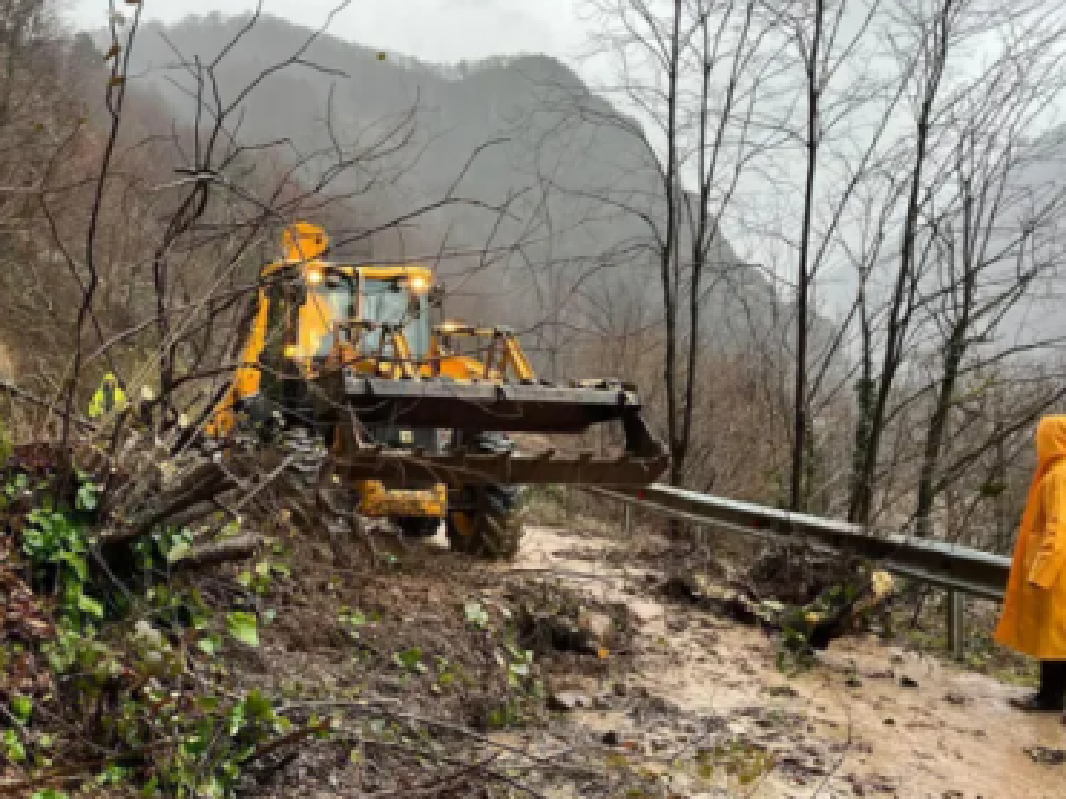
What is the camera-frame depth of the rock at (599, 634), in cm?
566.0
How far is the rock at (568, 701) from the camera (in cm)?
468.0
